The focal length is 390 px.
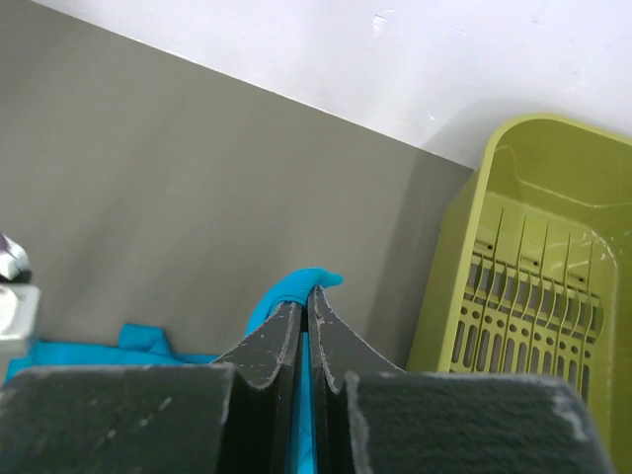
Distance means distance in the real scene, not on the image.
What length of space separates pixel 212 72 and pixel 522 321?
1.801ft

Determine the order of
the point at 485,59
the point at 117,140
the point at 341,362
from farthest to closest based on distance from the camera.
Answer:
the point at 117,140 → the point at 485,59 → the point at 341,362

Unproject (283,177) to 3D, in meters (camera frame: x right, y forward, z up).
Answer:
(-0.044, 0.528, 0.086)

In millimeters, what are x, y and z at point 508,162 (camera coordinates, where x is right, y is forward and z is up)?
(231, 461, 93)

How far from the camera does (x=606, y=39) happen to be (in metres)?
0.35

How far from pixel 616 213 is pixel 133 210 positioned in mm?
613

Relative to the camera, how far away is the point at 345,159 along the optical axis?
1.793ft

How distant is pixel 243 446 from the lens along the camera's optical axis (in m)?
0.04

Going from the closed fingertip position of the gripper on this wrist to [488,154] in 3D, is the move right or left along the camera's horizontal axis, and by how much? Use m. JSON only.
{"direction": "right", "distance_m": 0.172}

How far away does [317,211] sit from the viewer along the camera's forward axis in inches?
20.27

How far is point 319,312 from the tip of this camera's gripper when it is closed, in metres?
0.04

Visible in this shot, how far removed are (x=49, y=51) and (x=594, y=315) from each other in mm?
833

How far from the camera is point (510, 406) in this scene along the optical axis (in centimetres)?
3.2

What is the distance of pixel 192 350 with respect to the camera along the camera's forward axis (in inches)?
17.37

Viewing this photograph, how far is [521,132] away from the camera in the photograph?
0.41m

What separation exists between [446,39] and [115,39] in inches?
19.01

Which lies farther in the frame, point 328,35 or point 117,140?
point 117,140

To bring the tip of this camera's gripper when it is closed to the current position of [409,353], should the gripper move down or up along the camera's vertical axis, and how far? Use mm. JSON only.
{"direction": "down", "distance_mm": 115}

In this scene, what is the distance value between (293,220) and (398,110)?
0.672 ft

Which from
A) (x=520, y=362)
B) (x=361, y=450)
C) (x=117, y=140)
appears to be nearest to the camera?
(x=361, y=450)

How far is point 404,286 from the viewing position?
1.615 feet

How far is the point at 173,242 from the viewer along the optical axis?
48.1cm

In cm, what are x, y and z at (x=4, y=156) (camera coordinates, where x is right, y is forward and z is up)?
(-40.5, 49.7, 10.9)

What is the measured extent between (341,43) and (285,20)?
71 mm

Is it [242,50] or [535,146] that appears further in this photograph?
[242,50]

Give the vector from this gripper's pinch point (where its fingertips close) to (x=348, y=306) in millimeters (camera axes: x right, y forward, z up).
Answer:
(43, 327, -61)
